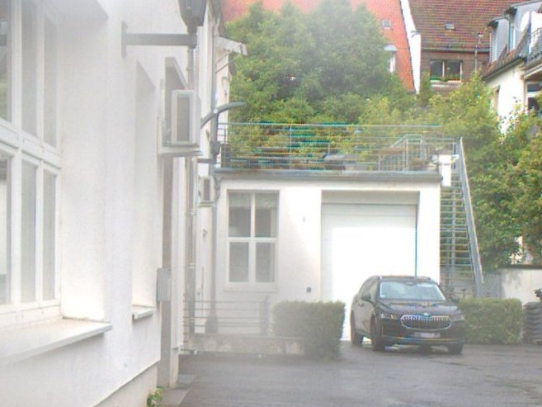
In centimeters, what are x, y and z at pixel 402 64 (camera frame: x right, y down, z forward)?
(760, -763, 7780)

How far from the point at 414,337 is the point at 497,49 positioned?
43147 mm

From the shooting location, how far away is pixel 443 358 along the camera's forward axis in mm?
24219

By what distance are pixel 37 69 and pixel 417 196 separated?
25591mm

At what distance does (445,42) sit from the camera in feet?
256

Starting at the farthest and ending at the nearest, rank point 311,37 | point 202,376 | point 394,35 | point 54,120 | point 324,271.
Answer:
1. point 394,35
2. point 311,37
3. point 324,271
4. point 202,376
5. point 54,120

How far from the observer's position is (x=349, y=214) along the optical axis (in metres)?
34.0

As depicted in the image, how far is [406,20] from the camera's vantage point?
262ft

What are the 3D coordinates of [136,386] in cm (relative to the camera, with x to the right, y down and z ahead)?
(-121, 157, 1188)

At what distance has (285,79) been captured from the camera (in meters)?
62.8

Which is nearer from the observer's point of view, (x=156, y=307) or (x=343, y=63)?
(x=156, y=307)

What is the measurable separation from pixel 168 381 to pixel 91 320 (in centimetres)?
676

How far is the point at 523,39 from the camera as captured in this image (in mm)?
63726

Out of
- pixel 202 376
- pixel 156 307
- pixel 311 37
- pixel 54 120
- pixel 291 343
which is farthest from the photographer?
pixel 311 37

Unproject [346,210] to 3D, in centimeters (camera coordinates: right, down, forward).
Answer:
(191, 17, 3404)

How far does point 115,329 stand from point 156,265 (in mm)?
3180

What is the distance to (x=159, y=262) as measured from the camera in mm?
13381

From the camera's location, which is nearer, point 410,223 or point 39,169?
point 39,169

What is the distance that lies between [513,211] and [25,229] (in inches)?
1280

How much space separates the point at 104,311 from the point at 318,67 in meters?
55.1

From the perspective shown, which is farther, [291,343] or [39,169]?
[291,343]

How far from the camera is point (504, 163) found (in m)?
45.0

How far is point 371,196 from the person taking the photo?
33.9 metres
